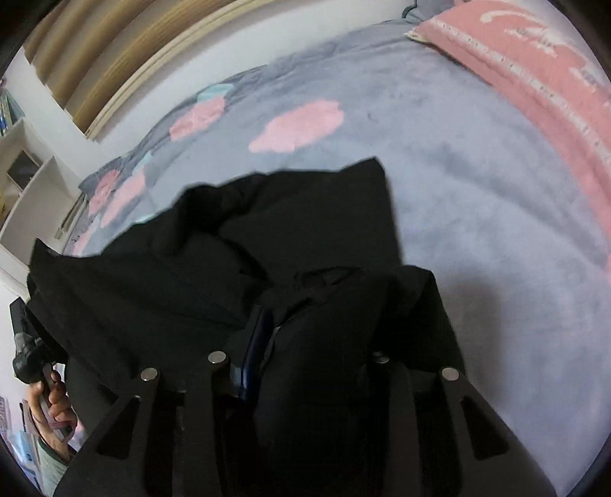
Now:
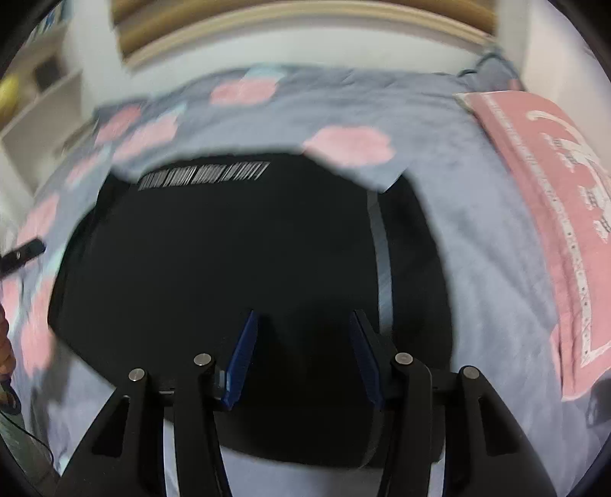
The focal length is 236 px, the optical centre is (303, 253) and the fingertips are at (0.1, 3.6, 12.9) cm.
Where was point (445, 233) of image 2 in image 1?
[428, 181]
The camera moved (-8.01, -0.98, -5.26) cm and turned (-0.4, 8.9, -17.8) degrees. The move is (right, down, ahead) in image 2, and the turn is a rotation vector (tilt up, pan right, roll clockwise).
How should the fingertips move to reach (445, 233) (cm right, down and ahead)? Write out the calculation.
In image 1: (428, 181)
Lens distortion: too large to triangulate
Estimated depth ≈ 26.3 cm
Right of the camera ≈ 18.3 cm
Down from the camera ≈ -2.6 cm
Offset = (right, down, depth) − fingertips = (18.3, -2.6, 26.3) − (0.1, 3.6, 12.9) = (18.2, -6.2, 13.4) cm
Between the fingers? no
